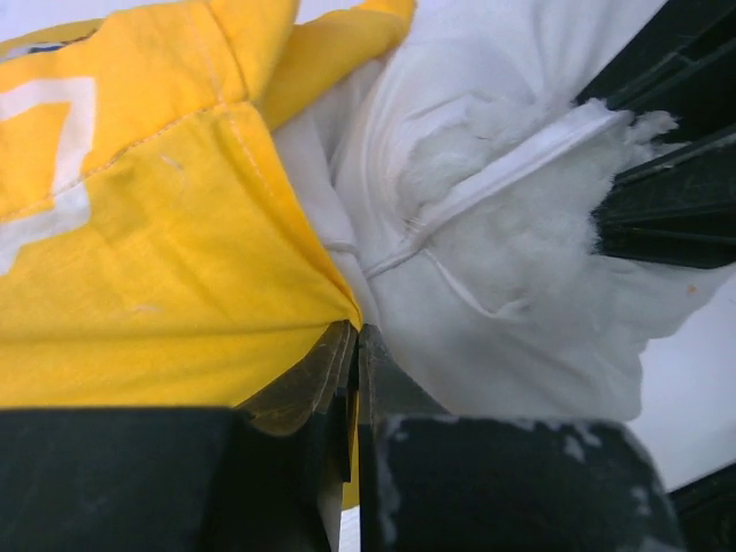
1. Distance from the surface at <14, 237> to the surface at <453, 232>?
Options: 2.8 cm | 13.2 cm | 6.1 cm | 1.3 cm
13.2 cm
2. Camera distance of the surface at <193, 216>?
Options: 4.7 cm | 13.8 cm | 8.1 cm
13.8 cm
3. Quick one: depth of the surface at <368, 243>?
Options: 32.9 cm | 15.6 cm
15.6 cm
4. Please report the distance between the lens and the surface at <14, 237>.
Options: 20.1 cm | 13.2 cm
13.2 cm
